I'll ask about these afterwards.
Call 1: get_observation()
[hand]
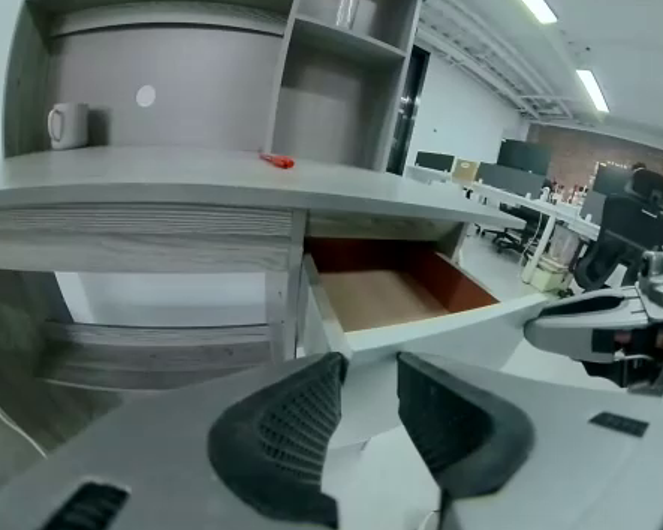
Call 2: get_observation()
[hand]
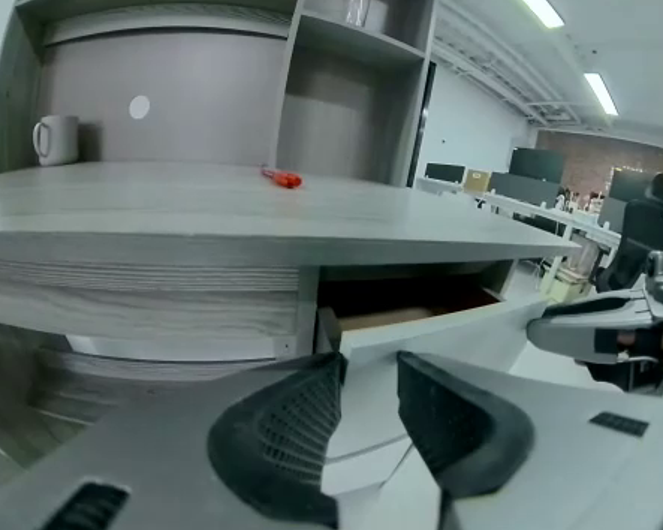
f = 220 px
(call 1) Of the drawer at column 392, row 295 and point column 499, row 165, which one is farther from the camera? Point column 499, row 165 is deeper.
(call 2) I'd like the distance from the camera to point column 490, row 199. Approximately 200.9 centimeters.
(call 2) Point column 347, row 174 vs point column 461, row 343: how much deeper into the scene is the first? Estimated 38.0 centimeters.
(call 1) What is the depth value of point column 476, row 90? 275.2 centimeters.
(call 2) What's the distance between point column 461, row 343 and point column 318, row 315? My estimate is 9.4 centimeters.
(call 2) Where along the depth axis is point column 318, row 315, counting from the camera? Depth: 14.9 centimeters.
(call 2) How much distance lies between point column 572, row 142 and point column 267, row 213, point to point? I get 576.2 centimeters.
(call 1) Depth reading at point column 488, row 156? About 346.0 centimeters from the camera.
